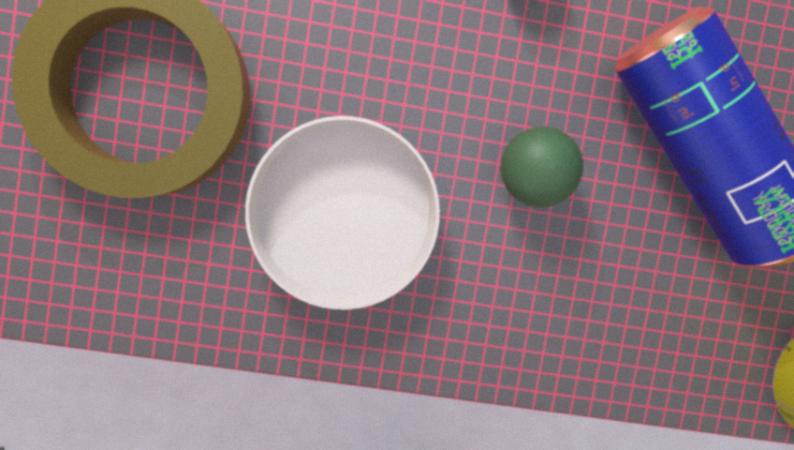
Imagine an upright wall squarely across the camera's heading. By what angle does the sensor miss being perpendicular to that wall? roughly 7°
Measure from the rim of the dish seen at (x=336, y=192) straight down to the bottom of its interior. roughly 2 cm
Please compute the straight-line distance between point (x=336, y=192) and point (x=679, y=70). roughly 18 cm
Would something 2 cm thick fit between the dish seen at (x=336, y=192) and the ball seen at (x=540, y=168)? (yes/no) yes
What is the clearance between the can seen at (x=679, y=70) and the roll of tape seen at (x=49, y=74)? roughly 19 cm
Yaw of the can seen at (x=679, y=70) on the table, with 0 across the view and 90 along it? roughly 56°
